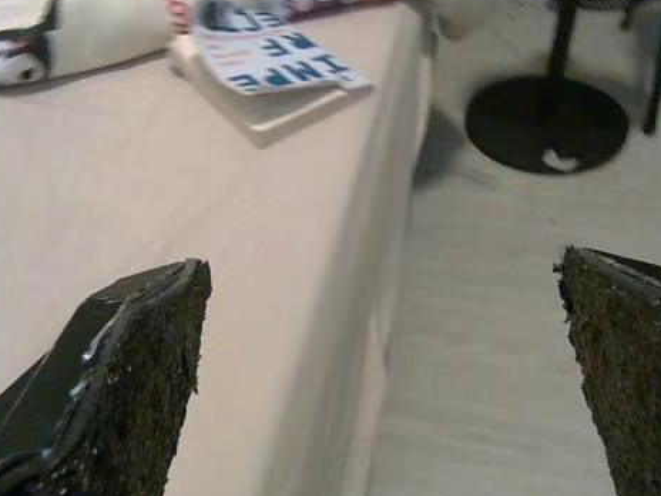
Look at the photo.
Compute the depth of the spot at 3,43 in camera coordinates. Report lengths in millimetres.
632 mm

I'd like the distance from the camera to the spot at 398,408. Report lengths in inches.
33.1 in

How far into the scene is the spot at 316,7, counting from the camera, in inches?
28.3 in

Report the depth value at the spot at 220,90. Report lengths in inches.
23.6 in

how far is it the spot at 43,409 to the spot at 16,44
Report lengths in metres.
0.688 m

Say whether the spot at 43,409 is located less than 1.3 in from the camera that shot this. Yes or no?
No

